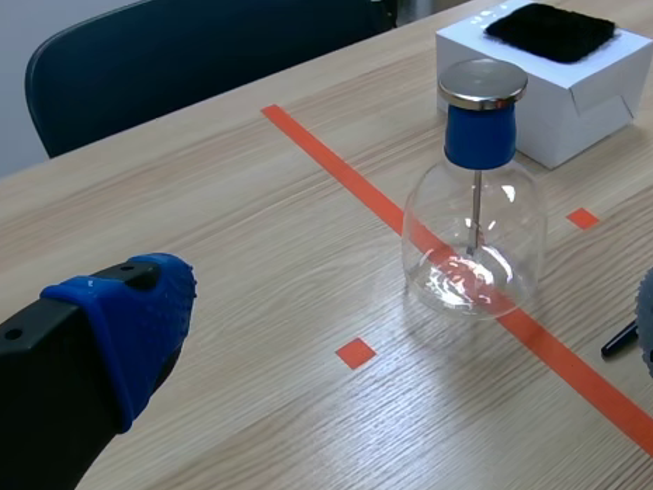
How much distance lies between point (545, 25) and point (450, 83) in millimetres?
252

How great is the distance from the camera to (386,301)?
386 millimetres

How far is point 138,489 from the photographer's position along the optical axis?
1.002ft

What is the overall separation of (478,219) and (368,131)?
10.17 inches

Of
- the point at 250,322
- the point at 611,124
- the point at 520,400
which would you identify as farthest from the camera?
the point at 611,124

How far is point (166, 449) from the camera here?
32.1 centimetres

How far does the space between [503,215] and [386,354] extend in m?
0.12

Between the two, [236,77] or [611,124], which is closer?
[611,124]

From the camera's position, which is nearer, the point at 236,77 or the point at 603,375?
the point at 603,375

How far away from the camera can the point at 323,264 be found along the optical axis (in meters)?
0.42

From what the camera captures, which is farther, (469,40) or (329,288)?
(469,40)

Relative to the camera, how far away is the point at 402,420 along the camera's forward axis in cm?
31.7

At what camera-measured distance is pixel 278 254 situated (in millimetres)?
434

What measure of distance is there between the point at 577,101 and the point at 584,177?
64mm

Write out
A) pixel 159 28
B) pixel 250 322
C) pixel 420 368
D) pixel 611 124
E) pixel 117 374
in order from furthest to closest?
pixel 159 28 → pixel 611 124 → pixel 250 322 → pixel 420 368 → pixel 117 374

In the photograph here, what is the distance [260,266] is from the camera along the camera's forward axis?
16.80 inches

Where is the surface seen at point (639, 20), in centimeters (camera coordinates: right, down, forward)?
(38.4, -27.6, 66.9)

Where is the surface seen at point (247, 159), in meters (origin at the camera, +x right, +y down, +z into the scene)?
(-0.073, -0.080, 0.535)

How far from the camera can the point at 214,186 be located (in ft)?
1.67

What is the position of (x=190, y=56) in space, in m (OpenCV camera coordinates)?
(-0.159, -0.221, 0.678)

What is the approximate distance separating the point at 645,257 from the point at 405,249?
0.18 metres

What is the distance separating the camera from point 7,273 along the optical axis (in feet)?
1.49

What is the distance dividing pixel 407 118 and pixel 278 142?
131 millimetres
